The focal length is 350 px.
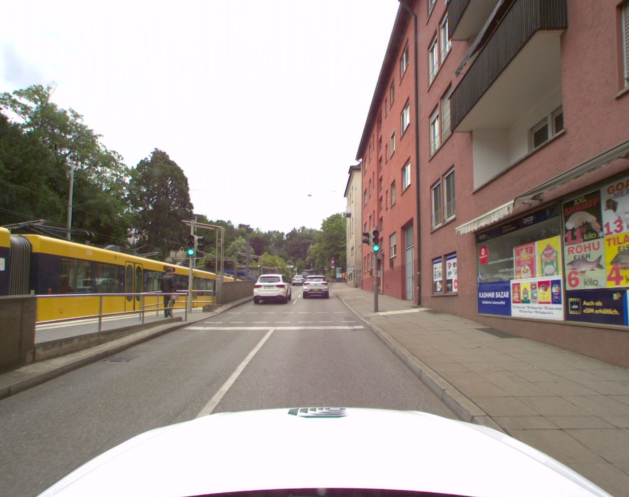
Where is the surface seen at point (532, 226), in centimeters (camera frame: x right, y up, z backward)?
(513, 49, -839)

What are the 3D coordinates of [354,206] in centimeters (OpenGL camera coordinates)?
(449, 445, -3955)

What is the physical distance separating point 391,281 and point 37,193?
2810 centimetres

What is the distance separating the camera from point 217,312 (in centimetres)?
1443

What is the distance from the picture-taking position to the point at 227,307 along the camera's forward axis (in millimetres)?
16025

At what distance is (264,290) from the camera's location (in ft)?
60.1

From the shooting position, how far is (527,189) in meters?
6.65

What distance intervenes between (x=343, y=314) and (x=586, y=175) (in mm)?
9189

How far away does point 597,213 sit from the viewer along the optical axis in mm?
5554

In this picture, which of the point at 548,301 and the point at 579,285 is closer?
the point at 579,285

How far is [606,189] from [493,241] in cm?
439

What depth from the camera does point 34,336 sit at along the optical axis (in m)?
5.50

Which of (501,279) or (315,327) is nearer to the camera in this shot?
(501,279)

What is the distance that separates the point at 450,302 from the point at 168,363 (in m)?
8.70

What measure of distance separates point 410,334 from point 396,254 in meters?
11.5

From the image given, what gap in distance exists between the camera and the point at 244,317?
1287 centimetres

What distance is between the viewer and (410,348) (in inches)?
248

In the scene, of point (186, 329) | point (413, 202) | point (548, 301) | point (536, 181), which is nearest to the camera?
point (548, 301)

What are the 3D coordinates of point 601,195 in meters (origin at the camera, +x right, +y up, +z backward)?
(4.40, 0.79, -5.50)

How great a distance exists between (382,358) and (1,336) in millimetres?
5890

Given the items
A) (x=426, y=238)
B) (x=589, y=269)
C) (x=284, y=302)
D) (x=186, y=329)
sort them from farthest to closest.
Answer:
1. (x=284, y=302)
2. (x=426, y=238)
3. (x=186, y=329)
4. (x=589, y=269)

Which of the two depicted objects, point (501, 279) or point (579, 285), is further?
point (501, 279)

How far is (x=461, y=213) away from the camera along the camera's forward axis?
1052 centimetres
